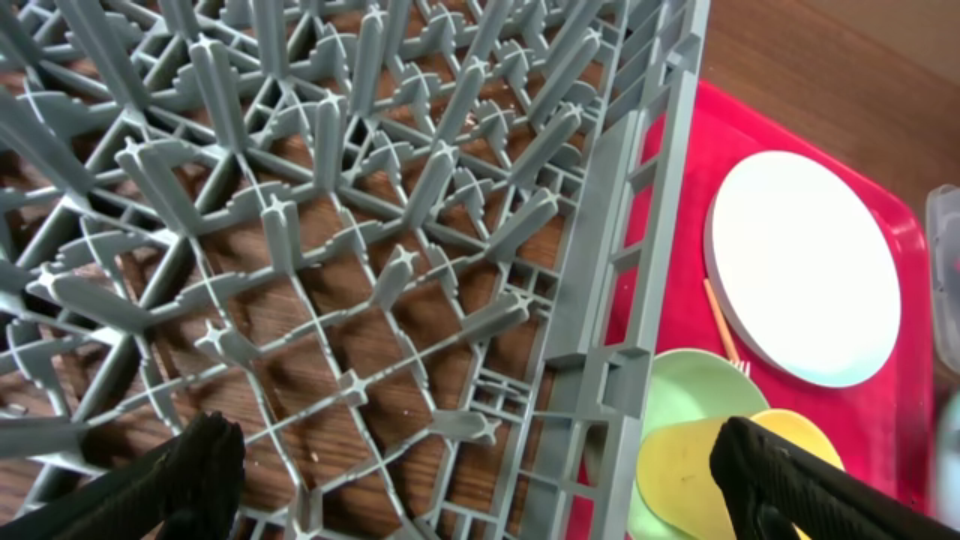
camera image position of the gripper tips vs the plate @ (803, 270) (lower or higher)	Lower
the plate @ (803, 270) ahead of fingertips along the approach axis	273 millimetres
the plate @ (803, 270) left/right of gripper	Right
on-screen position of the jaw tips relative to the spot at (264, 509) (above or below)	Above
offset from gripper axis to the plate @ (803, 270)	Right: 255 millimetres, down: 95 millimetres
